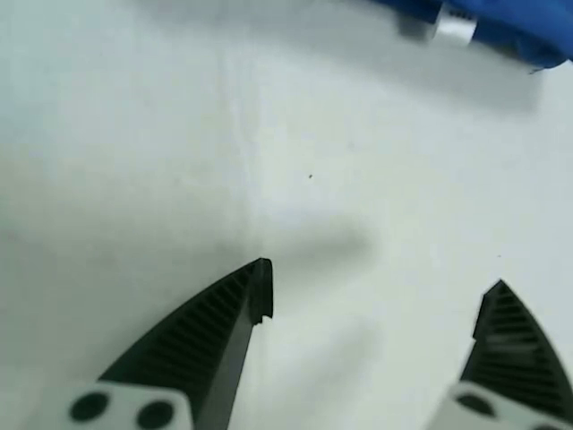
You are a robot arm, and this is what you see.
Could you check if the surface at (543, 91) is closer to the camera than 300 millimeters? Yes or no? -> yes
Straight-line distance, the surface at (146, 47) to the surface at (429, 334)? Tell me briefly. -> Approximately 136 millimeters.
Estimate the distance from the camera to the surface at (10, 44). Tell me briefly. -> 109 millimeters, roughly.
